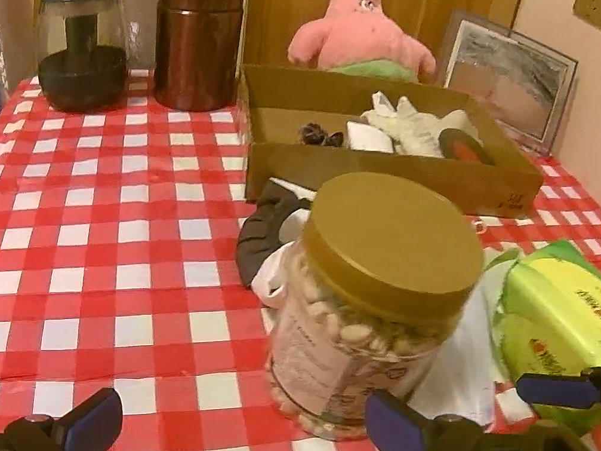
Which side of the green tissue pack, left or right, should a spoon go if it must sit between the green tissue pack and the nut jar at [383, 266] in the picture?
left
If a scanner moves across this frame right to left, which of the nut jar or the green tissue pack gets scanned earlier?
the green tissue pack
